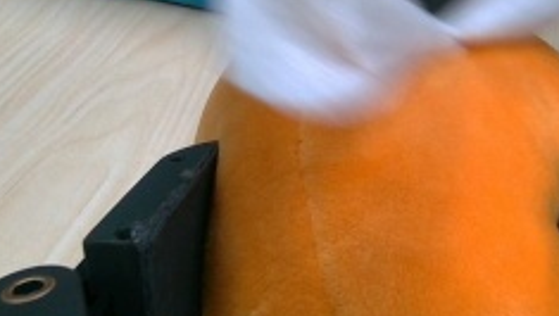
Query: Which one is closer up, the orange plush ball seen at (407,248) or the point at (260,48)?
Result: the orange plush ball seen at (407,248)
